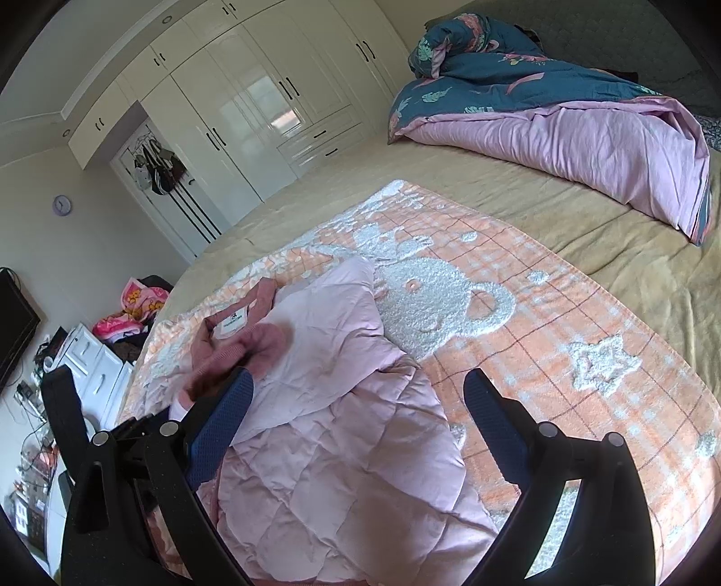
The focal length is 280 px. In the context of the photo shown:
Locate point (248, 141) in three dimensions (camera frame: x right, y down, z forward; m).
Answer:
(-0.996, -1.398, 2.077)

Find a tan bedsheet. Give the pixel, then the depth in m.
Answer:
(586, 226), 0.264 m

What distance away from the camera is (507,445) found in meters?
0.068

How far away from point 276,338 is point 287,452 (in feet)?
0.403

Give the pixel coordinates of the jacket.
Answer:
[342,450]

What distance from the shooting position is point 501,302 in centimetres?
26.0

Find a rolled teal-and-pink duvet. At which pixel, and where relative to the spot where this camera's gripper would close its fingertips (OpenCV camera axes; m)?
(563, 121), offset (0.353, -0.340, 0.177)

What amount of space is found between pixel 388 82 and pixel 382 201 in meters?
2.271

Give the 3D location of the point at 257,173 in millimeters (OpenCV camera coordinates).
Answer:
(-933, -1132, 2267)

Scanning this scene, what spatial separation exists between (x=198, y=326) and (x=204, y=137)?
7.281 ft

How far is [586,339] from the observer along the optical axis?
17.8 centimetres

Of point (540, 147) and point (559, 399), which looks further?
point (540, 147)

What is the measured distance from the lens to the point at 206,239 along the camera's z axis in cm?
298.2

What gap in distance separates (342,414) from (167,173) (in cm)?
333.8

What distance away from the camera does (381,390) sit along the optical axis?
23.4 cm

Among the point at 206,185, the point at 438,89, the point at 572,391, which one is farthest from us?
the point at 206,185

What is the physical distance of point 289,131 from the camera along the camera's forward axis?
6.950ft

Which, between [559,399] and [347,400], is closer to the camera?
[559,399]

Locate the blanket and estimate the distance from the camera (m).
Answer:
[541,324], 0.216 m

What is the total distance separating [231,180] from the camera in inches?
87.91

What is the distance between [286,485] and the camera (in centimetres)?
20.7
